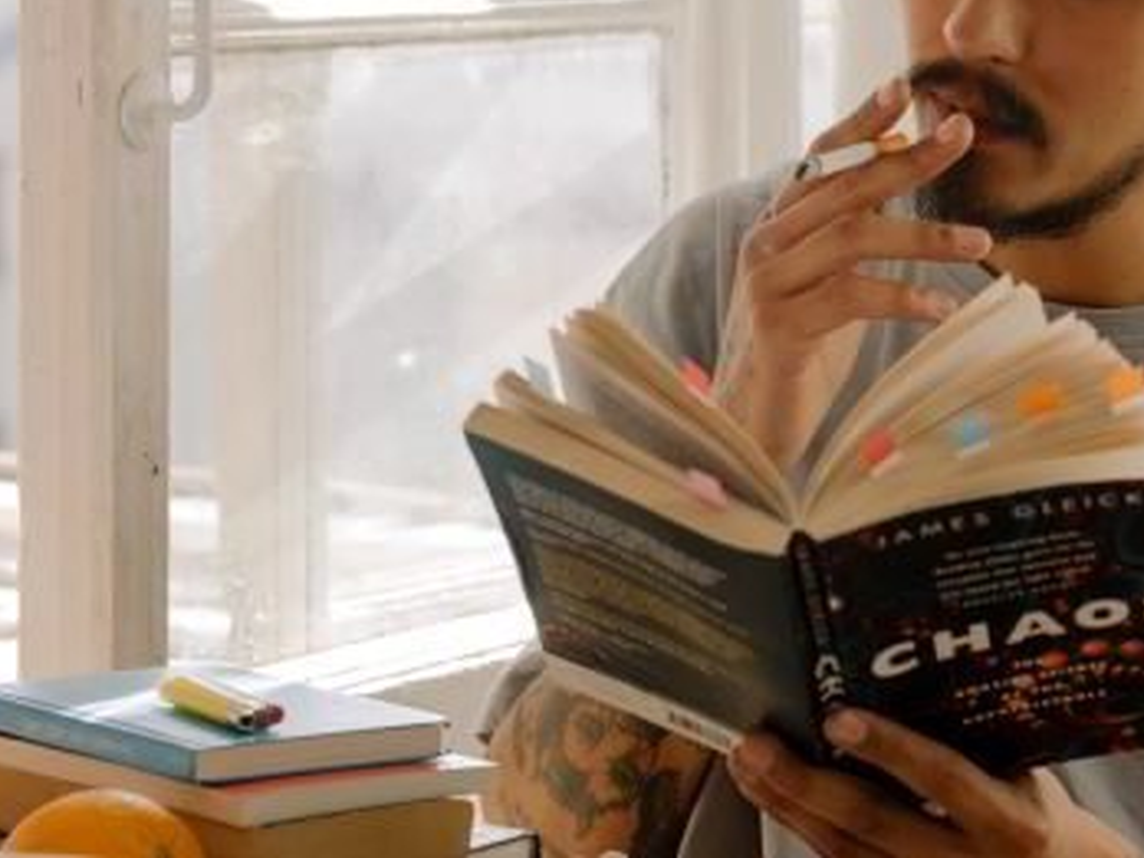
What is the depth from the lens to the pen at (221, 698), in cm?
172.9
